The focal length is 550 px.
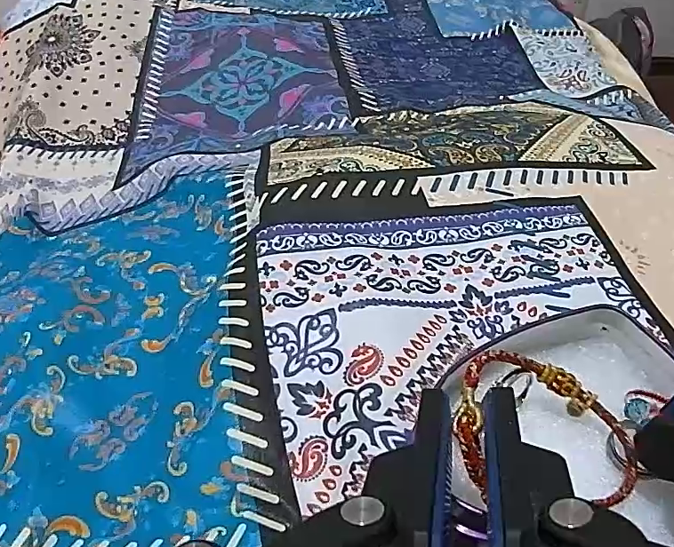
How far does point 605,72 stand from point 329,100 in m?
0.348

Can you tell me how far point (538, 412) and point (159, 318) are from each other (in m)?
0.169

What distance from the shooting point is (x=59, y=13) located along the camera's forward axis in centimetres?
50.3

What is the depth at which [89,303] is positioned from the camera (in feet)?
0.810

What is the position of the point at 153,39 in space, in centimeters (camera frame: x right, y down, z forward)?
(-20.9, -24.3, 52.8)

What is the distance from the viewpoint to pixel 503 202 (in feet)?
0.890

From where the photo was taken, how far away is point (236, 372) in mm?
205

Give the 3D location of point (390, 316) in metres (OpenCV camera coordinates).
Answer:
(0.021, 0.017, 0.215)

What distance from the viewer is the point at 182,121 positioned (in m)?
0.465

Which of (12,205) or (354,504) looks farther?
(12,205)

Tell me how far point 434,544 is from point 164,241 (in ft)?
0.816

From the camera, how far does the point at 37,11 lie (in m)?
0.516

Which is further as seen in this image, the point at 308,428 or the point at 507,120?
the point at 507,120

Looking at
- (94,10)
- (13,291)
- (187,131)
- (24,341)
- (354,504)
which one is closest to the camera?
(354,504)

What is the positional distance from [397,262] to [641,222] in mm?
141

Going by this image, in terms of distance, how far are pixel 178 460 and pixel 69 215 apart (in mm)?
260

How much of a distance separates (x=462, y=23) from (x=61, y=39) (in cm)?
46.5

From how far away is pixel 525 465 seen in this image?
0.291 ft

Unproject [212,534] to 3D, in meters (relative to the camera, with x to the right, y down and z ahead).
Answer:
(-0.046, 0.085, 0.164)

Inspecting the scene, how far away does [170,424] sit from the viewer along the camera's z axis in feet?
0.650

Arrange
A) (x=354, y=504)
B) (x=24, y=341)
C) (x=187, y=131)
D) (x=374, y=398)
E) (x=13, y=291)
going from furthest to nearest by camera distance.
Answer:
(x=187, y=131), (x=13, y=291), (x=24, y=341), (x=374, y=398), (x=354, y=504)

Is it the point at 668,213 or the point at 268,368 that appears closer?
the point at 268,368

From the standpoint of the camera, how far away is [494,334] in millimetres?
214
